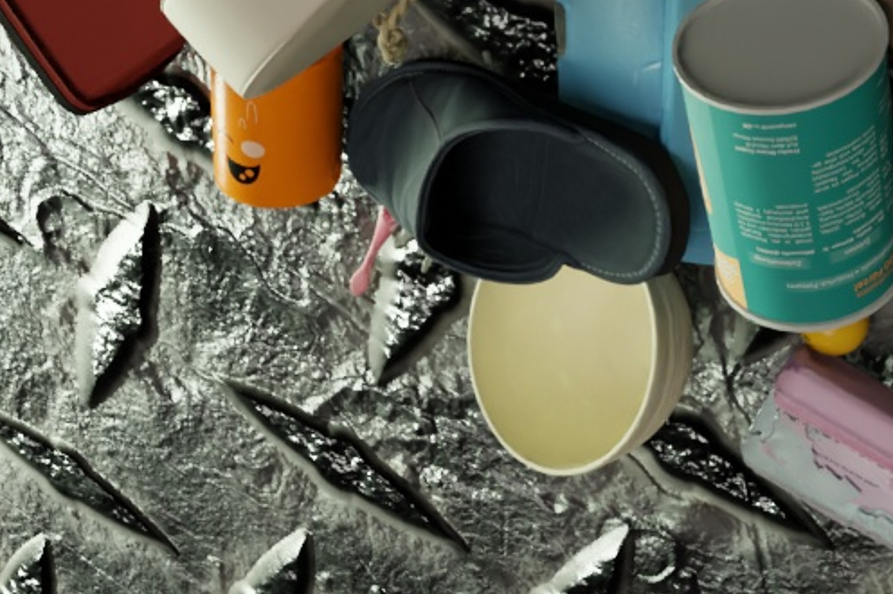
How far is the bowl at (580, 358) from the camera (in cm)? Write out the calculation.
Opposite edges: (467, 354), (692, 354)
Actual size ≈ 13.3 cm
Size in pixels = 692 - 467 = 225 px
Focal length ≈ 1650 px
Depth = focal length × actual size / size in pixels = 1650 × 13.3 / 225 = 97.5 cm
